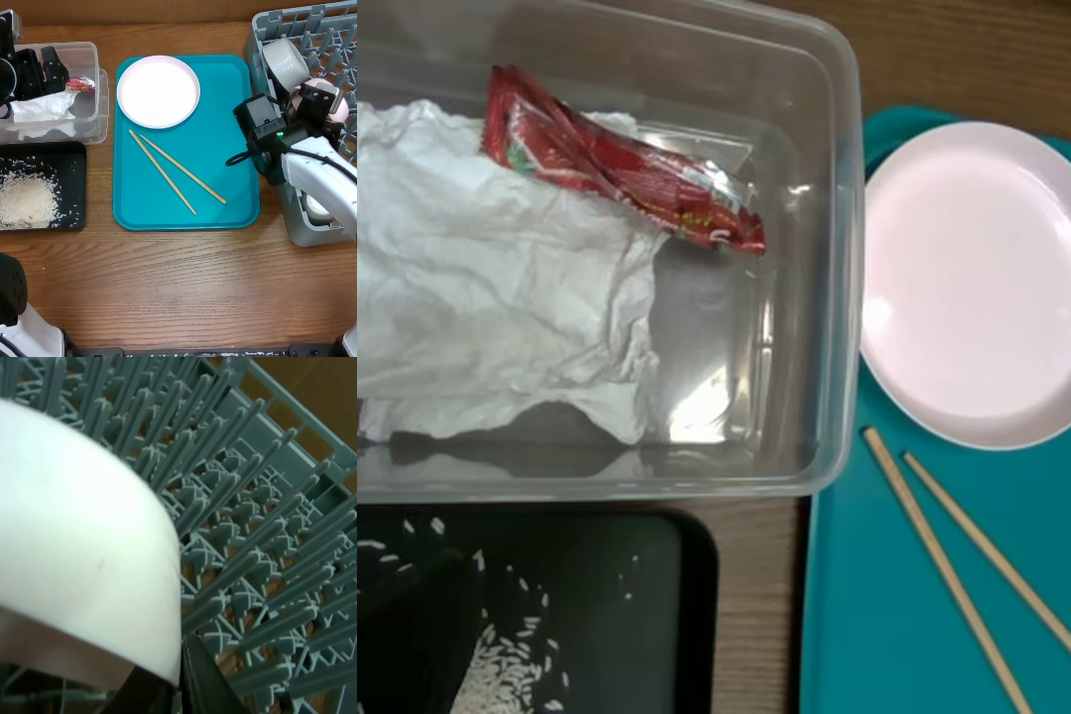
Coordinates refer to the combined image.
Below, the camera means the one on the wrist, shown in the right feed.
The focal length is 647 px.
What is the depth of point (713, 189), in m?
0.313
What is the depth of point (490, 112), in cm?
27.5
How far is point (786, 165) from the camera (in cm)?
34.4
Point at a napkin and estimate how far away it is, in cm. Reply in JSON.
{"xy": [471, 298], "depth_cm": 27.3}
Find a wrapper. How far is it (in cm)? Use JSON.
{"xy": [619, 169], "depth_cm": 29.4}
